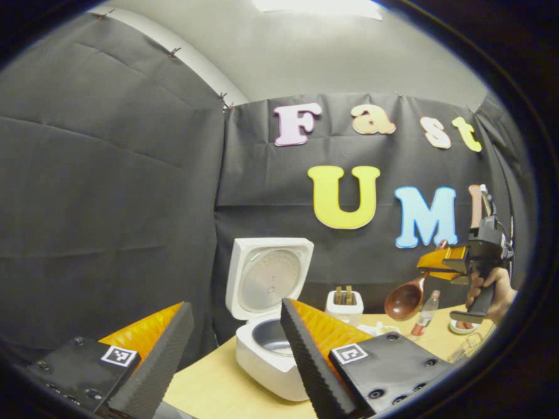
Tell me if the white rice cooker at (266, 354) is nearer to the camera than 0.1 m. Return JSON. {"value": false}
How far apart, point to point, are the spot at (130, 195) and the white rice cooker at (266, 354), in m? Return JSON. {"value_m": 0.719}
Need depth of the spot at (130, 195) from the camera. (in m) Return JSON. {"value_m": 0.572}
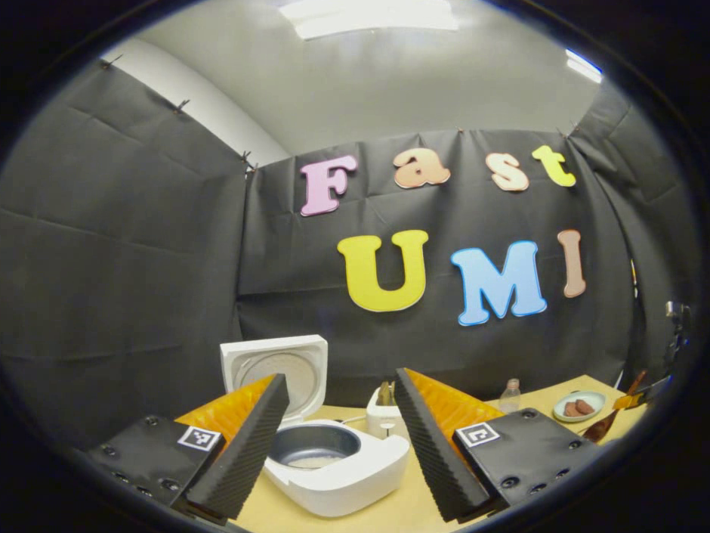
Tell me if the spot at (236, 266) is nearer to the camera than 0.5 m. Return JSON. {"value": false}
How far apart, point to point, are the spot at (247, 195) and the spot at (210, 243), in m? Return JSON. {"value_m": 0.460}
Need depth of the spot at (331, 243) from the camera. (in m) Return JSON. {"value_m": 1.009}
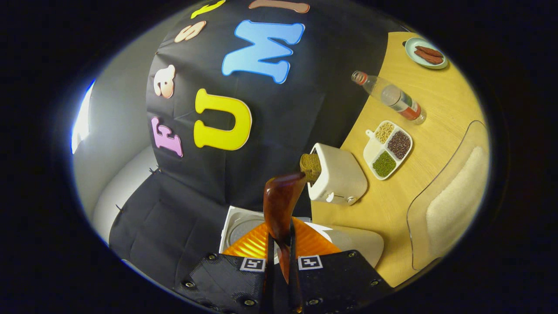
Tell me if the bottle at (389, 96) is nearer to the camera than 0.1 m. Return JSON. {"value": false}
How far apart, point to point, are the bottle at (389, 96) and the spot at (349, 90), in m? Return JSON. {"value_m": 0.312}
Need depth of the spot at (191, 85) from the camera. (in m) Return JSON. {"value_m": 0.490}
